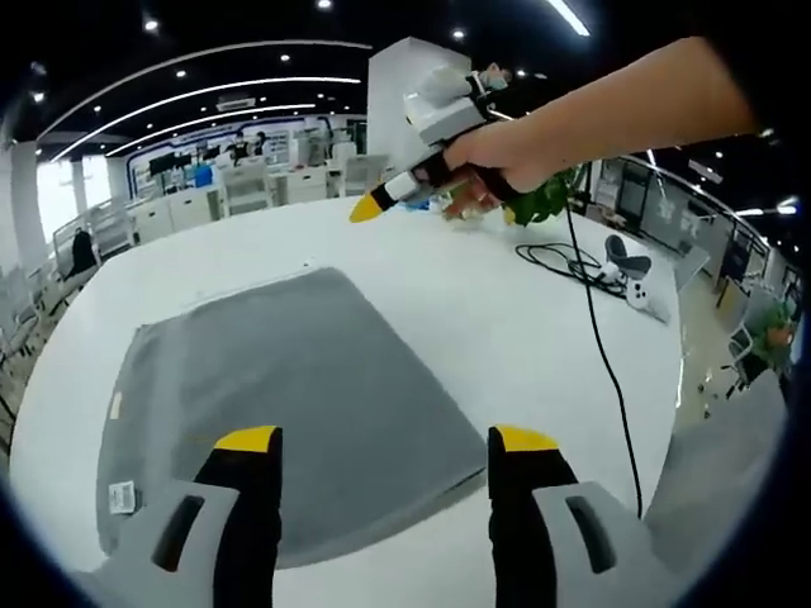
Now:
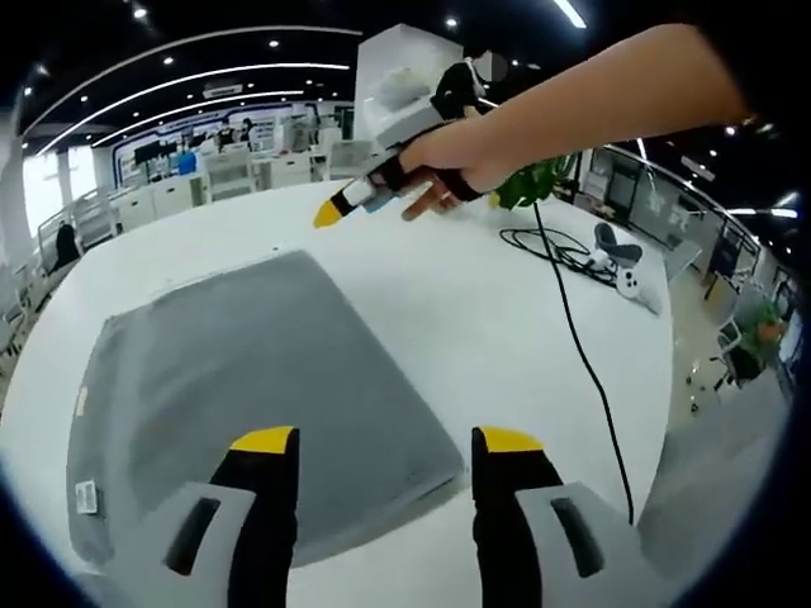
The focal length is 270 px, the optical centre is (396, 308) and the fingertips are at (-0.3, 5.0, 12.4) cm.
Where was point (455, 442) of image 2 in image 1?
[483, 441]
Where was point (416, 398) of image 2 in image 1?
[449, 403]
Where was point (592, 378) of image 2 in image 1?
[613, 383]
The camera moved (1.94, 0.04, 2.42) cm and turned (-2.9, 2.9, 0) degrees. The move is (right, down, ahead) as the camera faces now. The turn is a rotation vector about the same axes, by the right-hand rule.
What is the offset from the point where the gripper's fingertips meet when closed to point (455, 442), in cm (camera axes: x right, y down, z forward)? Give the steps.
In image 1: (483, 441)
Lens distortion: too large to triangulate
Estimated depth: about 17.9 cm
Right of the camera: about 4.3 cm
Down from the camera: about 9.9 cm
From the fingertips = (right, down, depth) - fingertips = (4.3, 9.9, 17.9) - (-0.3, 5.0, 12.4) = (4.6, 4.9, 5.5) cm
Is that point where the fingertips would close? no
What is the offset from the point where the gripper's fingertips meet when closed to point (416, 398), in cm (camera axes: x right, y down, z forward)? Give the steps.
In image 1: (449, 403)
Lens distortion: too large to triangulate
Estimated depth: about 21.0 cm
Right of the camera: about 1.6 cm
Down from the camera: about 7.3 cm
From the fingertips = (right, down, depth) - fingertips = (1.6, 7.3, 21.0) - (-0.3, 5.0, 12.4) = (1.9, 2.3, 8.6) cm
Is that point where the fingertips would close? no
